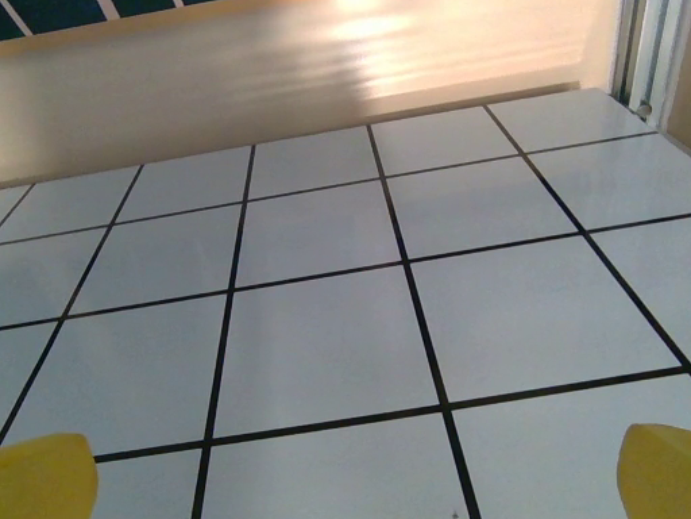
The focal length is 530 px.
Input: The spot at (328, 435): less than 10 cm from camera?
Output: No
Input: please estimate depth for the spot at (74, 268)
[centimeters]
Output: Maybe 35 cm.
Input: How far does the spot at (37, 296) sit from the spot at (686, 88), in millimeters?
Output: About 515 mm apart.
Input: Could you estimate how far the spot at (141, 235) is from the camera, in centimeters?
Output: About 37 cm from the camera.
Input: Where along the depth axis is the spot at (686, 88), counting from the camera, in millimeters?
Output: I'd say 441 mm.
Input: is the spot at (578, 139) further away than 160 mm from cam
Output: Yes
